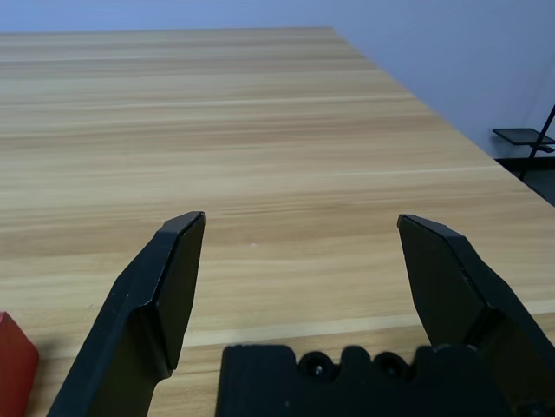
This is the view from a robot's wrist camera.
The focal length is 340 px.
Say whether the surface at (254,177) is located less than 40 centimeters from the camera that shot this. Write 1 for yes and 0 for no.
1
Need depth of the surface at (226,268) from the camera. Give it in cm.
about 22.3 centimeters
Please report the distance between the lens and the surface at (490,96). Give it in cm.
about 102.7 centimeters
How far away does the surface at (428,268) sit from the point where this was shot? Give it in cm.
about 10.5 centimeters
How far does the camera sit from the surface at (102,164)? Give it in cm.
about 33.3 centimeters
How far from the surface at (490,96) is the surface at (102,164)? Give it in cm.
about 112.1 centimeters
